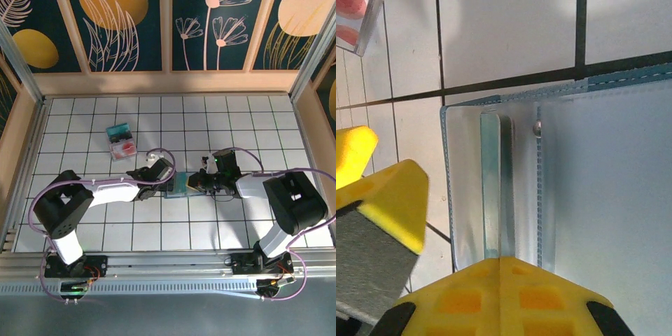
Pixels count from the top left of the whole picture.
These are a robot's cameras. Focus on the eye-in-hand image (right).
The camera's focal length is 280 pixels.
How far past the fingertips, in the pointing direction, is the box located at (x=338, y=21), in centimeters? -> 22.9 centimeters.
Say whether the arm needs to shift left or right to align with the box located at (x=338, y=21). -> Left.
